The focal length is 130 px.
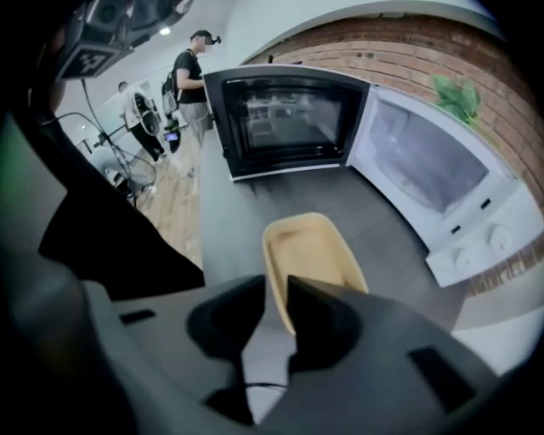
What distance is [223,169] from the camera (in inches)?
14.30

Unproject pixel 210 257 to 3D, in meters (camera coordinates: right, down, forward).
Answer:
(-0.115, 0.079, 0.213)

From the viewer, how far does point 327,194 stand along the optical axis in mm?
292

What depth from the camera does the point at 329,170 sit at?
344 millimetres

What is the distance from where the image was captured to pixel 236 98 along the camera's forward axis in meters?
0.178

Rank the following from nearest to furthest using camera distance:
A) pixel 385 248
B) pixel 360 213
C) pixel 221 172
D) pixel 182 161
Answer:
pixel 385 248, pixel 360 213, pixel 221 172, pixel 182 161

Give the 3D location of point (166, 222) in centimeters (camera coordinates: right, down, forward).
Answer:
(-139.5, 10.7, 137.5)

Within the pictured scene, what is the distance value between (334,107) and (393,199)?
263mm

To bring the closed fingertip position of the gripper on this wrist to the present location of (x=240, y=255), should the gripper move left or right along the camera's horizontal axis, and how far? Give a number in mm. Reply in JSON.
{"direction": "left", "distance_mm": 51}

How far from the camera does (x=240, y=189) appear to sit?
0.308m

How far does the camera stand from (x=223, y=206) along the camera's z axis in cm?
27.9

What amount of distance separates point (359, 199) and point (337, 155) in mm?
143

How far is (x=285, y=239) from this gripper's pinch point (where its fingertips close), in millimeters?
127

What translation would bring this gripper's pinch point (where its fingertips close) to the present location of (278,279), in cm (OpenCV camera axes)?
(1.4, 5.1, 8.4)

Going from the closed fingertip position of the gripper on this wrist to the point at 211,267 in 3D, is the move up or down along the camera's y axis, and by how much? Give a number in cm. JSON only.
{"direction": "down", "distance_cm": 4.0}

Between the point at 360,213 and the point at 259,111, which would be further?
the point at 360,213

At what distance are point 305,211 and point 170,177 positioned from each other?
2707mm

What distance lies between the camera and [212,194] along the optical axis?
30.4 centimetres

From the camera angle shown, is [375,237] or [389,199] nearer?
[375,237]

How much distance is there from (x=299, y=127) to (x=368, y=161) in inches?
8.73

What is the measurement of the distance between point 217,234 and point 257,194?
0.126 metres

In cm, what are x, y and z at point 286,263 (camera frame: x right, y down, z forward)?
(2.2, 8.4, 20.5)

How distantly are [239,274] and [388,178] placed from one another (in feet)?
1.334

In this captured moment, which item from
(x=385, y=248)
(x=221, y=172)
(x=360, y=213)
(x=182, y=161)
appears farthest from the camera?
(x=182, y=161)

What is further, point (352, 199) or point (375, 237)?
point (352, 199)

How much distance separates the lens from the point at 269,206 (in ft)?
0.908

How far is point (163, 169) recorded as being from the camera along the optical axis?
85.61 inches
